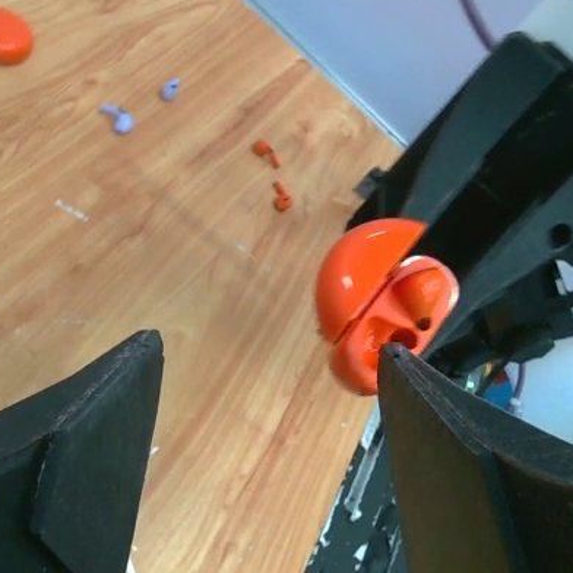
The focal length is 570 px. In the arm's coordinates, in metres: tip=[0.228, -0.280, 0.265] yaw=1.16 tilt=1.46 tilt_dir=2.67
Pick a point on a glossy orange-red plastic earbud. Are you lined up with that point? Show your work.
Glossy orange-red plastic earbud: pixel (377, 300)
Going straight down, the gripper lands at: (62, 503)
Error right in the image ≈ 0.030 m
Error up in the image ≈ 0.018 m
Image right, in the arm's axes = (cos(yaw), sin(yaw)) = (cos(1.16), sin(1.16)) = (0.399, 0.917)
Image up, in the arm's axes = (-sin(yaw), cos(yaw)) = (-0.917, 0.399)
Move = error right × image right + error up × image up = 0.030 × (0.399, 0.917) + 0.018 × (-0.917, 0.399) = (-0.005, 0.035) m
Target = tip + move = (0.228, -0.280) + (-0.005, 0.035) = (0.223, -0.245) m
Length of the move = √((-0.005)² + 0.035²) = 0.035 m
Lined up (within 0.02 m)? 0.035 ≥ 0.02, so no
